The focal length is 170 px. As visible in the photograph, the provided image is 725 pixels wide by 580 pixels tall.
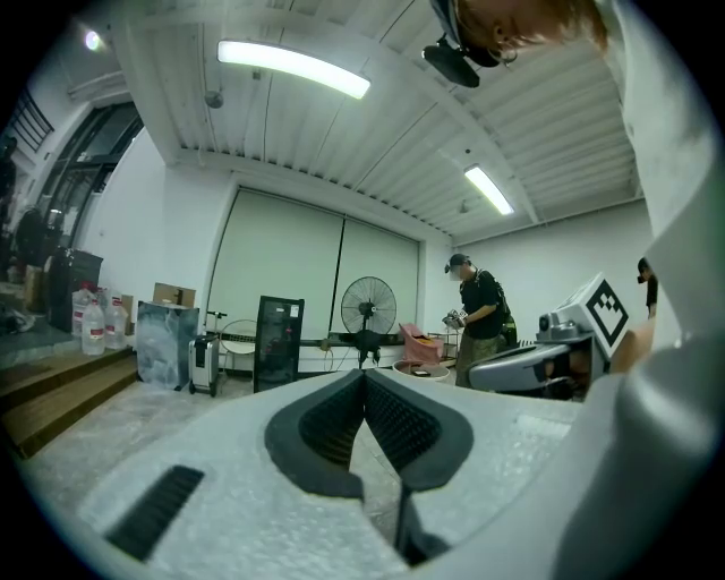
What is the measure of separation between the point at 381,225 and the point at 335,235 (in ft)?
3.12

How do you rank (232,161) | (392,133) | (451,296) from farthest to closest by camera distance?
(451,296), (232,161), (392,133)

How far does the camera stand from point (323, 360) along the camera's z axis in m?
2.27

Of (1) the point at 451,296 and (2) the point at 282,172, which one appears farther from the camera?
(1) the point at 451,296

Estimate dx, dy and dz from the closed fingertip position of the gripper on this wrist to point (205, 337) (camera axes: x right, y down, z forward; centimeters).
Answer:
(-155.8, 47.1, 119.9)

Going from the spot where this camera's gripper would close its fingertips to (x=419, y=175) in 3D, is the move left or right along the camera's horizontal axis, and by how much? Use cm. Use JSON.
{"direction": "right", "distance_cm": 83.5}

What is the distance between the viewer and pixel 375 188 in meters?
2.59

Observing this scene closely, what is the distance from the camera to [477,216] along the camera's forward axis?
9.275 feet

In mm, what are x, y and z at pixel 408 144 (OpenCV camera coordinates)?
(564, -1682, 1666)

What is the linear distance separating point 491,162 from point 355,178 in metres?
1.94

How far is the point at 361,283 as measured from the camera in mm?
2055

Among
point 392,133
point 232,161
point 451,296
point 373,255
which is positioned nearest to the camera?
point 392,133

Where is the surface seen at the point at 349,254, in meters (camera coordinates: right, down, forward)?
(-0.202, -0.517, 2.873)

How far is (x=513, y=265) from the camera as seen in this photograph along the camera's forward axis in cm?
259.6

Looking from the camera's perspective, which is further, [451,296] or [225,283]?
[451,296]

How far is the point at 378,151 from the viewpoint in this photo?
1847 mm

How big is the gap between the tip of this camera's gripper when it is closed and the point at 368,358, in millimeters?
2740

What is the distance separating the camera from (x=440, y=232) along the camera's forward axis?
3.69 metres

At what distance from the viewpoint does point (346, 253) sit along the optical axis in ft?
9.33

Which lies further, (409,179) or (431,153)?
(409,179)

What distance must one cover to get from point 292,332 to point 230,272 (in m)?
1.42

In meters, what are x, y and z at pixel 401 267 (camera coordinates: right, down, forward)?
(0.813, -0.337, 3.377)

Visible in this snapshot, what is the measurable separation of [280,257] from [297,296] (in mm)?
619

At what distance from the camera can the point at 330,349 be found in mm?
2429

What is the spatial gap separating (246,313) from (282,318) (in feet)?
3.56

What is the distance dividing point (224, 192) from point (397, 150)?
92.74 inches

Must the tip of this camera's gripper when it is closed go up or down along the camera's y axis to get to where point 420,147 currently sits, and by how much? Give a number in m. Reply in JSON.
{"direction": "up", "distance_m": 1.717}
